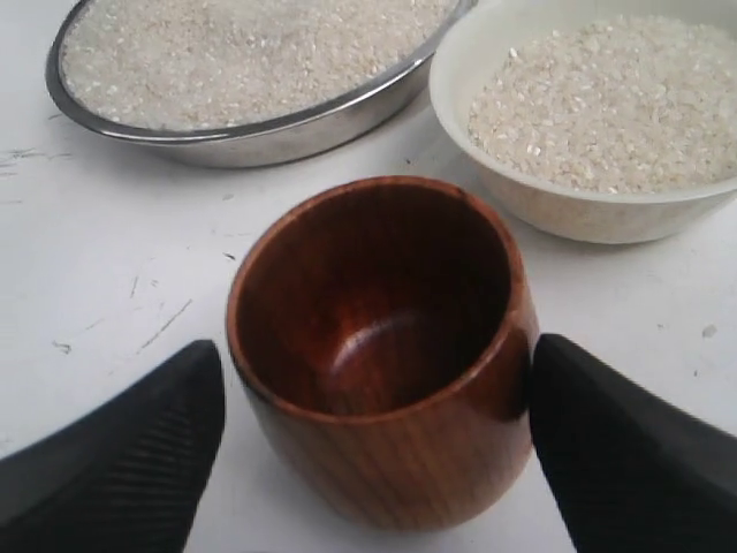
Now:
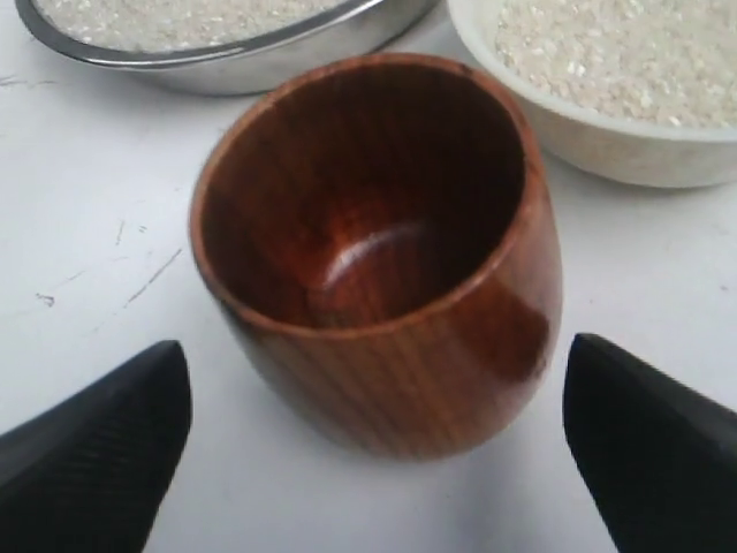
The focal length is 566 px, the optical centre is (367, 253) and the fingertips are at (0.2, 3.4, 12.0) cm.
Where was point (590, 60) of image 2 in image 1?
[544, 144]
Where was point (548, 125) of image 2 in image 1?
[512, 192]
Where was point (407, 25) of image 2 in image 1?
[393, 112]
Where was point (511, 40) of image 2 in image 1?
[481, 127]
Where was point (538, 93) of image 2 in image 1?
[503, 167]
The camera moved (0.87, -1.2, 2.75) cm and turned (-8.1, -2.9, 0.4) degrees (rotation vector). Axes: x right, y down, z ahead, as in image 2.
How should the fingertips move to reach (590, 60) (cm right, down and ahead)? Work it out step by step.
Same point in image 1: (544, 144)
Lens distortion: small
Corrected for the turn = (544, 144) rotated by (8.1, 2.9, -0.4) degrees = (583, 54)
Shift in x = 583 - 590 = -7 px, too small to triangulate
Estimated depth ≈ 16.7 cm
Right of the camera = (x - centre x) * depth / focal length = (590 - 367) * 16.7 / 566 = 6.6 cm
Down from the camera = (y - centre y) * depth / focal length = (60 - 253) * 16.7 / 566 = -5.7 cm
Offset = (right, down, depth) - fingertips = (6.6, -5.7, 16.7) - (0.2, 3.4, 12.0) = (6.4, -9.1, 4.7) cm
Would closing now pinch that exact spot? no
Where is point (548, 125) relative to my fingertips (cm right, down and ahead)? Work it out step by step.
Same point in image 1: (512, 192)
Lens distortion: small
Corrected for the turn = (512, 192) rotated by (8.1, 2.9, -0.4) degrees = (547, 107)
Shift in y = 107 - 125 = -18 px
Pixels from centre = 107 - 253 = -146 px
Depth = (focal length * move down - pixels from centre * move ahead) / shift = (566 * (-1.2) - (-146) * 2.75) / (-18) = (-679.2 - (-401.5)) / (-18) = -277.7 / (-18) = 15.4 cm
Right of the camera = (x - centre x) * depth / focal length = (548 - 367) * 15.4 / 566 = 4.9 cm
Down from the camera = (y - centre y) * depth / focal length = (125 - 253) * 15.4 / 566 = -3.5 cm
Offset = (right, down, depth) - fingertips = (4.9, -3.5, 15.4) - (0.2, 3.4, 12.0) = (4.7, -6.9, 3.4) cm
Would closing now pinch that exact spot? no
